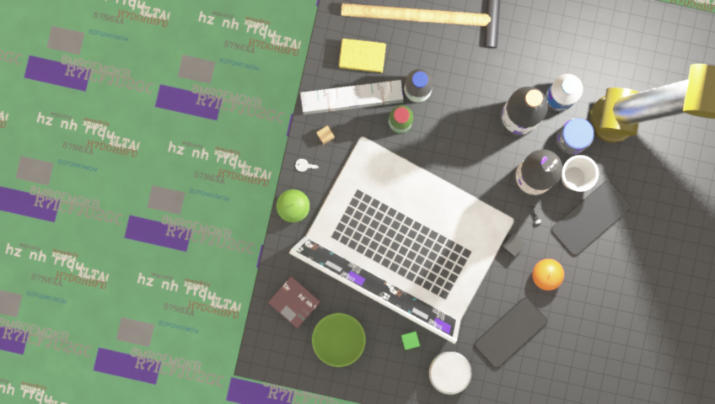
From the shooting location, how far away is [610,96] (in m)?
3.238

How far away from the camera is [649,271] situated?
3.359 metres

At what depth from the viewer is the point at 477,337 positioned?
335.0 centimetres

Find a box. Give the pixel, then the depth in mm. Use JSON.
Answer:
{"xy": [352, 97], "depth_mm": 3339}

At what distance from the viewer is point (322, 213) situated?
3356mm

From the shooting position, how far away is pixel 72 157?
4141 millimetres

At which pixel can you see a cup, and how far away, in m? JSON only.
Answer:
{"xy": [579, 173], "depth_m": 3.369}

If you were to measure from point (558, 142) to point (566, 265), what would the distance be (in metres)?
0.249

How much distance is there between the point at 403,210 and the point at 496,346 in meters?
0.330

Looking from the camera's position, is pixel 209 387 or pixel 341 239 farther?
pixel 209 387

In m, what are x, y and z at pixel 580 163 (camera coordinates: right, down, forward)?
(0.446, -0.077, 3.330)

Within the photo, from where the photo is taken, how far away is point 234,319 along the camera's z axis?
4.111 meters

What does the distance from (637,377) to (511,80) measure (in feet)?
2.139

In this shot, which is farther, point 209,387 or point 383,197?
point 209,387

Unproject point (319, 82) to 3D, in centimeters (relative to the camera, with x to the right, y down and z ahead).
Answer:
(-7.8, -24.4, 338.8)

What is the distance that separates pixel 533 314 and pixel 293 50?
3.726 ft

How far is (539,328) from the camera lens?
3343 mm

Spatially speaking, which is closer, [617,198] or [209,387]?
[617,198]

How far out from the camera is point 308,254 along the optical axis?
317.7 centimetres
